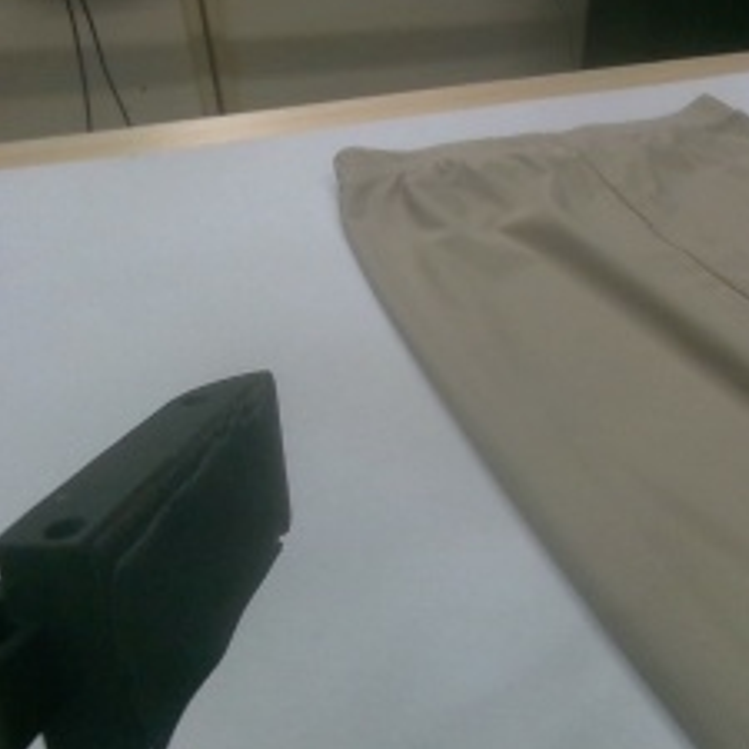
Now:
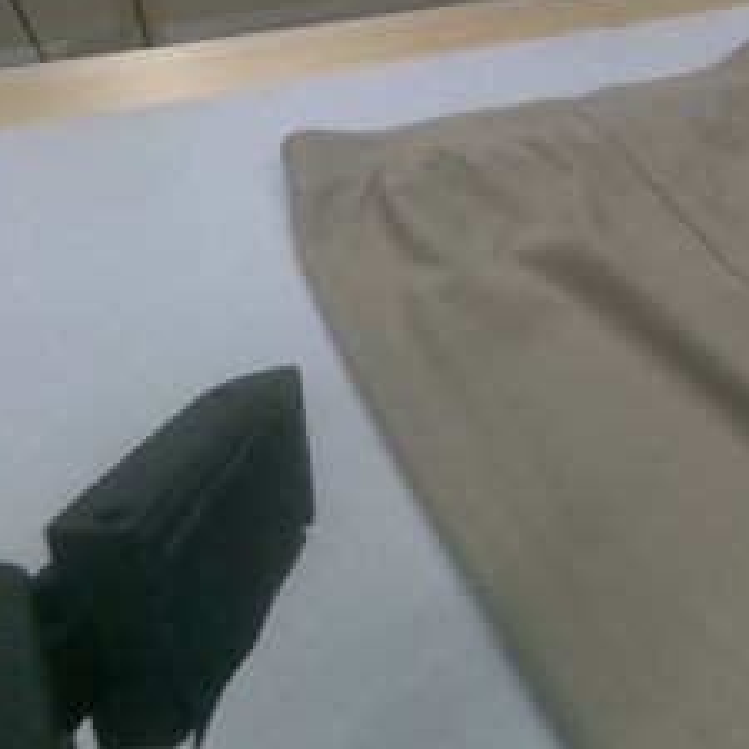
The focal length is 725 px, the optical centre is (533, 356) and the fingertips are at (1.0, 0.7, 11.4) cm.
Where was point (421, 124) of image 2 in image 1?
[437, 146]
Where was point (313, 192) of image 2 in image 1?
[355, 186]
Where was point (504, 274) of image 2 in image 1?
[492, 236]
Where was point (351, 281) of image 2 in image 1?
[379, 239]
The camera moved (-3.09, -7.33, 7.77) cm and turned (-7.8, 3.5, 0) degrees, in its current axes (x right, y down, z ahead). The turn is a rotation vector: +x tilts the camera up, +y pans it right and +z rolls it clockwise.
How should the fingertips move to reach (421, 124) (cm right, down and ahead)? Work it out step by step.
In image 1: (437, 146)
Lens distortion: small
Without the rotation = (437, 146) rotated by (7.8, -3.5, 0) degrees = (385, 31)
Shift in y = 31 − 124 = -93 px
Pixels from centre = 31 − 356 = -325 px
Depth = (focal length × move down − pixels from centre × move ahead) ÷ shift = (725 × (-7.33) − (-325) × 7.77) ÷ (-93) = (-5314.25 − (-2525.25)) ÷ (-93) = -2789 ÷ (-93) = 30.0 cm
Right of the camera = (x − centre x) × depth ÷ focal length = (421 − 533) × 30.0 ÷ 725 = -4.6 cm
Down from the camera = (y − centre y) × depth ÷ focal length = (124 − 356) × 30.0 ÷ 725 = -9.6 cm
Offset = (right, down, depth) − fingertips = (-4.6, -9.6, 30.0) − (1.0, 0.7, 11.4) = (-5.6, -10.3, 18.6) cm
Between the fingers? no
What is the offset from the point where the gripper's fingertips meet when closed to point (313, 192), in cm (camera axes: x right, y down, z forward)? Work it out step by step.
In image 1: (355, 186)
Lens distortion: small
Without the rotation = (355, 186) rotated by (7.8, -3.5, 0) degrees = (298, 74)
Shift in y = 74 − 192 = -118 px
Pixels from centre = 74 − 356 = -282 px
Depth = (focal length × move down − pixels from centre × move ahead) ÷ shift = (725 × (-7.33) − (-282) × 7.77) ÷ (-118) = (-5314.25 − (-2191.14)) ÷ (-118) = -3123.11 ÷ (-118) = 26.5 cm
Right of the camera = (x − centre x) × depth ÷ focal length = (313 − 533) × 26.5 ÷ 725 = -8.0 cm
Down from the camera = (y − centre y) × depth ÷ focal length = (192 − 356) × 26.5 ÷ 725 = -6.0 cm
Offset = (right, down, depth) − fingertips = (-8.0, -6.0, 26.5) − (1.0, 0.7, 11.4) = (-9.0, -6.7, 15.1) cm
Between the fingers? no
